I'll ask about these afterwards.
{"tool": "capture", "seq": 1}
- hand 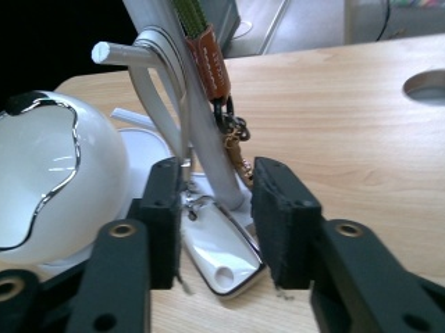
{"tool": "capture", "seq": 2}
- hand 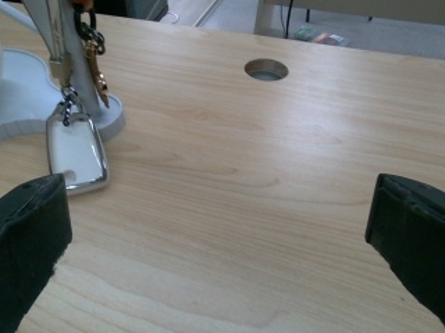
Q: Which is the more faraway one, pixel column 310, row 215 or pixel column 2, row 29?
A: Looks like pixel column 2, row 29.
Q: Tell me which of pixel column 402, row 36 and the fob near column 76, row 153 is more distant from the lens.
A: Pixel column 402, row 36 is farther.
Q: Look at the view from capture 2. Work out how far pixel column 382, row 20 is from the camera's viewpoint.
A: About 204.8 centimetres from the camera.
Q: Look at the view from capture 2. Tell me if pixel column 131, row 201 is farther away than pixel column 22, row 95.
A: No.
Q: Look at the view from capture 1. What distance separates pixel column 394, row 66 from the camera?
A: Estimated at 30.2 centimetres.
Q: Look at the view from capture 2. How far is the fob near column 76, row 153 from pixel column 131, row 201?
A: Around 5.6 centimetres, point to point.
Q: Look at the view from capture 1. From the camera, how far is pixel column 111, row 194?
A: About 20.9 centimetres from the camera.
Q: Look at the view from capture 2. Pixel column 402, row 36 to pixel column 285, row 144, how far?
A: That's roughly 205.2 centimetres.
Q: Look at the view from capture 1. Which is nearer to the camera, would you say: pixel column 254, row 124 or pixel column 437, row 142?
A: Pixel column 437, row 142 sits closer.
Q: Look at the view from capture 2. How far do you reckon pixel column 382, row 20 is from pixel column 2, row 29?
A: 225.8 centimetres or so.
